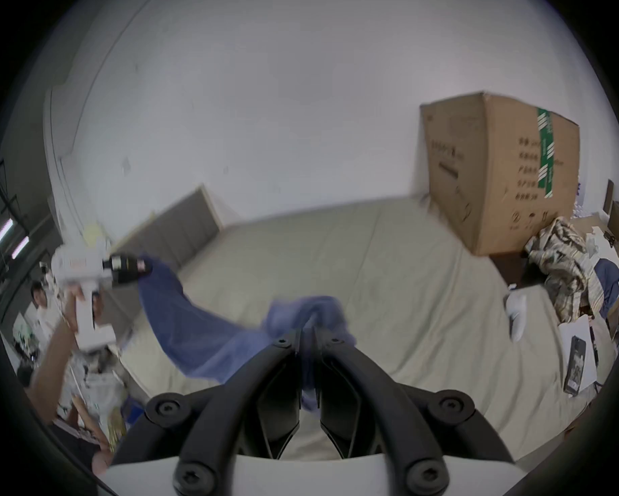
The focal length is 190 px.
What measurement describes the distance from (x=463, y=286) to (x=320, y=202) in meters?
0.934

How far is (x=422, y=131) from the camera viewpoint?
0.778 meters

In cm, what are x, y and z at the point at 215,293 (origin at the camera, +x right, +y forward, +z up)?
(-38.6, 71.4, -18.5)

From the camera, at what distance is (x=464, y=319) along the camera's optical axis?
341 mm

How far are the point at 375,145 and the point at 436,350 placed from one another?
971 millimetres

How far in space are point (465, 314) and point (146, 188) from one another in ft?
8.336

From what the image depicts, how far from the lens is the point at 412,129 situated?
790 mm

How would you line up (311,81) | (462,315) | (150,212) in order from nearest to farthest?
(462,315) < (311,81) < (150,212)

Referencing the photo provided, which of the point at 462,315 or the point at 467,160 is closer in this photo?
the point at 462,315

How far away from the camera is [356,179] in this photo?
3.416 feet

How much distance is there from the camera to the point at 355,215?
93.4 centimetres

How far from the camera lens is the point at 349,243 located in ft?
2.436

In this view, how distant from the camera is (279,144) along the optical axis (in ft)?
3.356

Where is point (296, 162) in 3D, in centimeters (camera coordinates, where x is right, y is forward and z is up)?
(-7.9, 106.8, 50.8)

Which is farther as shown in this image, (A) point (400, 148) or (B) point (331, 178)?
(B) point (331, 178)

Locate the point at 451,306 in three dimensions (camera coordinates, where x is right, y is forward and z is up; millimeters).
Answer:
(358, 384, -147)

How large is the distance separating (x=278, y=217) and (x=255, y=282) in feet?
2.035

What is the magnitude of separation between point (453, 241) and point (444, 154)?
38.0 centimetres

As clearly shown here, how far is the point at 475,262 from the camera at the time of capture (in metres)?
0.460

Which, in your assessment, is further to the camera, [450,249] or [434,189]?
[434,189]

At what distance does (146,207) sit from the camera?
5.410ft

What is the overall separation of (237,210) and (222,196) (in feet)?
0.529

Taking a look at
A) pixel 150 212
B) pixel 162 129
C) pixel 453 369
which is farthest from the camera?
pixel 150 212
